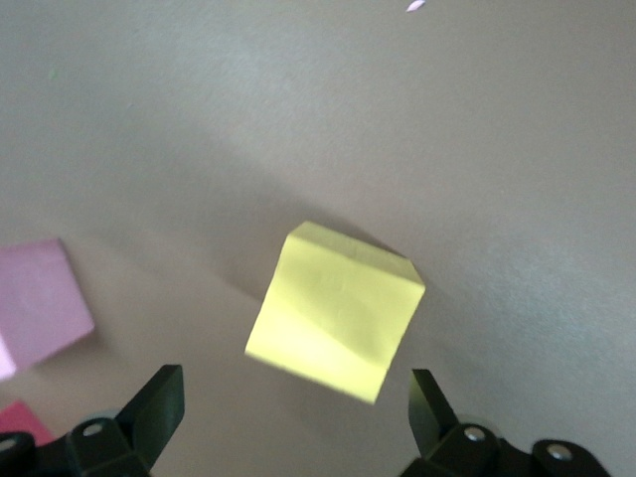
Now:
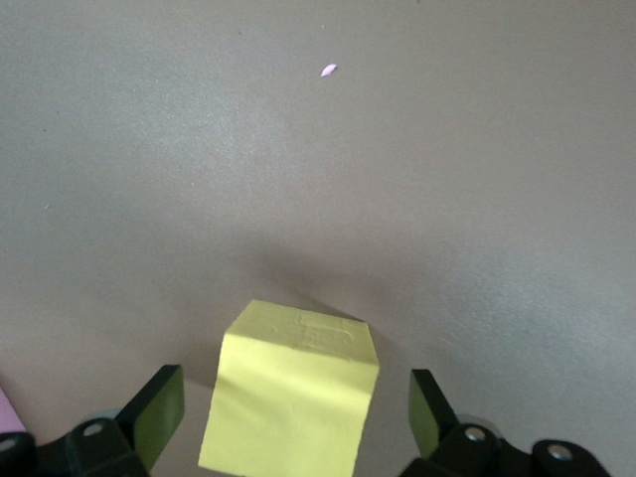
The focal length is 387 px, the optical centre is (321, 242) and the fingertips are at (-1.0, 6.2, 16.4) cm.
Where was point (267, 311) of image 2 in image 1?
[321, 231]
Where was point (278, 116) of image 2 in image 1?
[358, 48]
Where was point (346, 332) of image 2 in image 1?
[392, 261]
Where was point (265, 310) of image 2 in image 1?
[319, 229]
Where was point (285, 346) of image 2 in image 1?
[342, 255]
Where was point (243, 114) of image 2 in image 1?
[324, 40]
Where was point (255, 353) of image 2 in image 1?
[314, 256]
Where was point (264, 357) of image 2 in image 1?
[321, 262]
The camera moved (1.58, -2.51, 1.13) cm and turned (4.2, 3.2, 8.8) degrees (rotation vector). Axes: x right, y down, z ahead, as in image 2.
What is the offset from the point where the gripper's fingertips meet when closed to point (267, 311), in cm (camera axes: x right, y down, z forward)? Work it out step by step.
In image 1: (321, 231)
Lens distortion: small
Without the rotation = (321, 231) rotated by (-4.2, -3.2, -8.8) degrees = (300, 261)
Shift in y = 261 - 311 = -50 px
Pixels from centre = 261 - 242 = 19 px
Depth = (focal length · move down - pixels from centre · move ahead) / shift = (387 · (-2.51) - 19 · 1.13) / (-50) = (-971.37 - 21.47) / (-50) = -992.84 / (-50) = 19.9 cm
Right of the camera = (x - centre x) · depth / focal length = (267 - 321) · 19.9 / 387 = -2.8 cm
Down from the camera = (y - centre y) · depth / focal length = (311 - 242) · 19.9 / 387 = 3.5 cm
From the fingertips = (right, down, depth) - fingertips = (-2.8, 3.5, 19.9) - (-1.0, 6.2, 16.4) = (-1.8, -2.7, 3.5) cm
Would closing now pinch that exact spot? no
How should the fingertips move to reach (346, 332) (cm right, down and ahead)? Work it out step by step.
In image 1: (392, 261)
Lens distortion: small
Without the rotation = (392, 261) rotated by (-4.2, -3.2, -8.8) degrees = (374, 280)
Shift in y = 280 - 332 = -52 px
Pixels from centre = 280 - 242 = 38 px
Depth = (focal length · move down - pixels from centre · move ahead) / shift = (387 · (-2.51) - 38 · 1.13) / (-52) = (-971.37 - 42.94) / (-52) = -1014.31 / (-52) = 19.5 cm
Right of the camera = (x - centre x) · depth / focal length = (346 - 321) · 19.5 / 387 = 1.3 cm
Down from the camera = (y - centre y) · depth / focal length = (332 - 242) · 19.5 / 387 = 4.5 cm
From the fingertips = (right, down, depth) - fingertips = (1.3, 4.5, 19.5) - (-1.0, 6.2, 16.4) = (2.3, -1.7, 3.1) cm
Would closing now pinch that exact spot? no
